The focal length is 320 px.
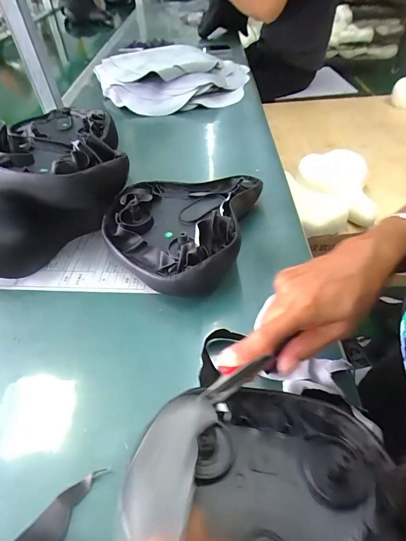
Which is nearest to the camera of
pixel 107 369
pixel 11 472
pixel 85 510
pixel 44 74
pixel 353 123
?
pixel 85 510

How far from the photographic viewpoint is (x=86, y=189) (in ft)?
1.252

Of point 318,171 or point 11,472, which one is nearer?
point 11,472

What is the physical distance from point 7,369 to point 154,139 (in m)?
0.654

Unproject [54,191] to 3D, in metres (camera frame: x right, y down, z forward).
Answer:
(-0.173, -0.092, 0.370)

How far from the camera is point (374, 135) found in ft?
3.471

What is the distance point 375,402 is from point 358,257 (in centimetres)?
18.8

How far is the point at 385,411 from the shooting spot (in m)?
0.334

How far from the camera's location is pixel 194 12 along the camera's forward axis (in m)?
1.615

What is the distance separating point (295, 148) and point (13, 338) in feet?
3.549

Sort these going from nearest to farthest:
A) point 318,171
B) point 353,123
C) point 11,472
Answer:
1. point 11,472
2. point 318,171
3. point 353,123

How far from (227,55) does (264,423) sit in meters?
1.238

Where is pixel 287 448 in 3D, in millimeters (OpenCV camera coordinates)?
(63, 134, 239)

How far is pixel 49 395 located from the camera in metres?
0.316

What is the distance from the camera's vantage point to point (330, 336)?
0.806 ft

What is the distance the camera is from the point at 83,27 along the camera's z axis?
1.546 metres

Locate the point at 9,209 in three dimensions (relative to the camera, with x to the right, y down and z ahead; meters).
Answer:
(-0.244, -0.077, 0.401)

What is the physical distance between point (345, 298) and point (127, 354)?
0.230 metres

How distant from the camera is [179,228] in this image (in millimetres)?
417

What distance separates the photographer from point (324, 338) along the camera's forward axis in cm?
24.6

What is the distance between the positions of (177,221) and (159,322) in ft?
0.449

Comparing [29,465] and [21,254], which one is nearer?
[29,465]

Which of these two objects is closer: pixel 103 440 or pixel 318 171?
pixel 103 440
